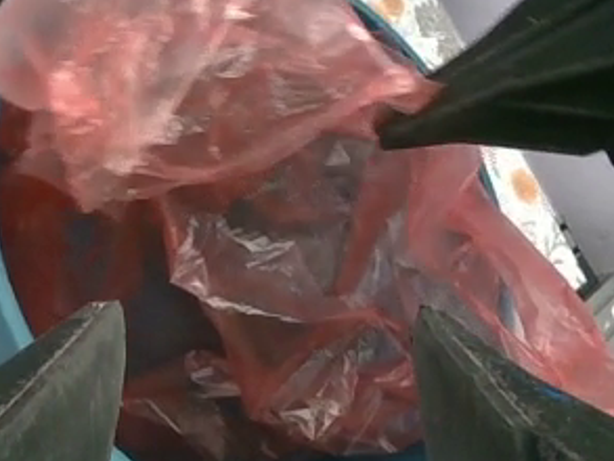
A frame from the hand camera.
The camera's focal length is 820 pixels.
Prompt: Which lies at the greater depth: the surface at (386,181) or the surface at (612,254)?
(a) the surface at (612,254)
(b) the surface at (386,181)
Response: a

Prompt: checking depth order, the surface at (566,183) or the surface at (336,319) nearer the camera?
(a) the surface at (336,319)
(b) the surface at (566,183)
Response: a

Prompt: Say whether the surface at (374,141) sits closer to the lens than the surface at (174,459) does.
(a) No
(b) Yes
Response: b

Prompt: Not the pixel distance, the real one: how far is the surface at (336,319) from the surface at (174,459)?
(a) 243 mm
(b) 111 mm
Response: b

